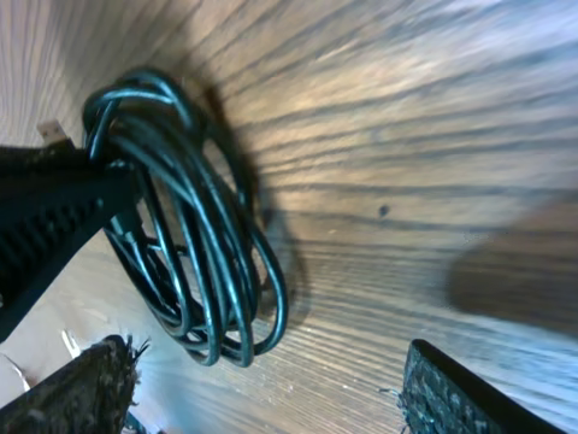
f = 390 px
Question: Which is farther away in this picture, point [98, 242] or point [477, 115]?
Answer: Point [98, 242].

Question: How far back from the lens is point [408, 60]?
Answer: About 0.083 m.

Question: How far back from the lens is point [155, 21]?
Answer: About 0.135 m.

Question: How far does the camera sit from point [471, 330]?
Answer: About 0.103 m.

